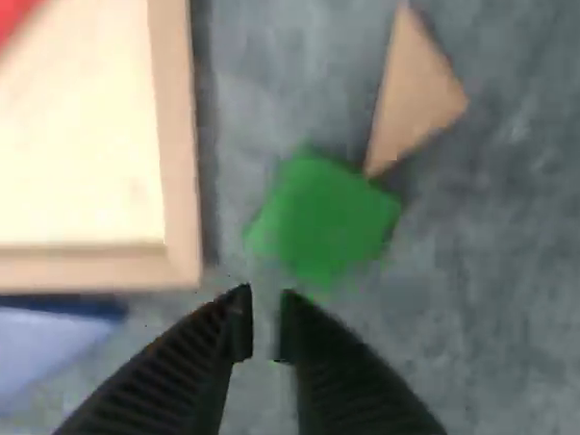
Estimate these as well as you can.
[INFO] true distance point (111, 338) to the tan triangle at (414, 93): 12 centimetres
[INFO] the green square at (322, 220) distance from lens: 14 centimetres
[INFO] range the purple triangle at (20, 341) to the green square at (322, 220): 10 centimetres
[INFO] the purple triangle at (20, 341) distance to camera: 14 centimetres
